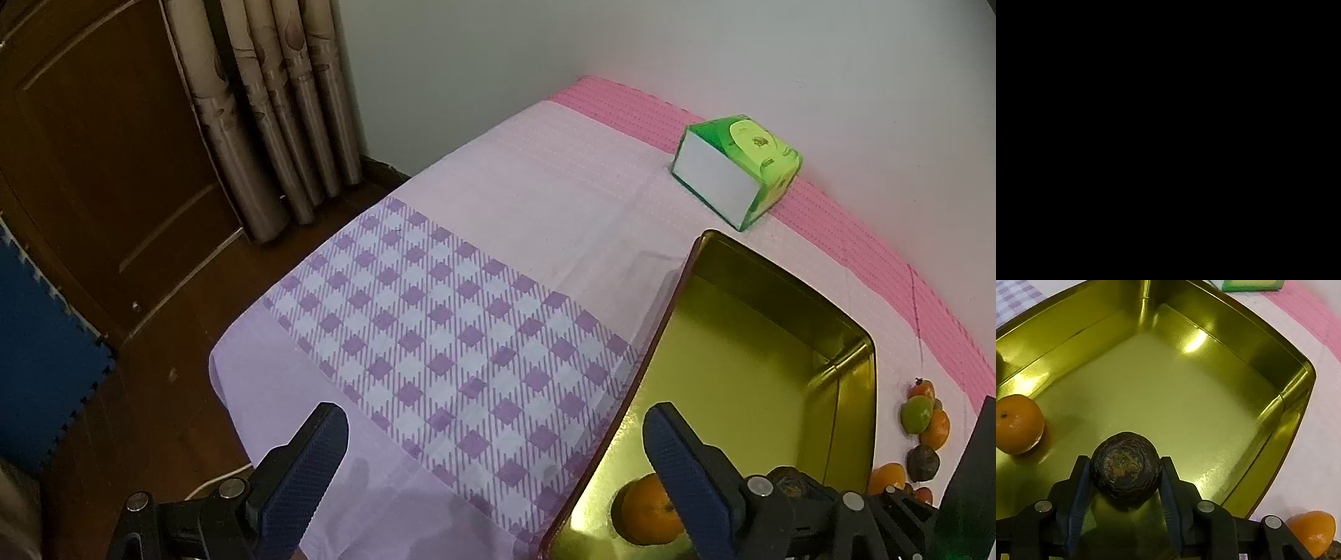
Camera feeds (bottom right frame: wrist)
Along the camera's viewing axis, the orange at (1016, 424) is eleven centimetres out.
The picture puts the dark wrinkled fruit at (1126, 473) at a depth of ten centimetres.
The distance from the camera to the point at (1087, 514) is twelve centimetres.
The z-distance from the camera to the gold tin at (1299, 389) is sixteen centimetres.
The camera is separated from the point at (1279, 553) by six centimetres.
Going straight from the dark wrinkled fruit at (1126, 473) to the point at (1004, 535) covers six centimetres.
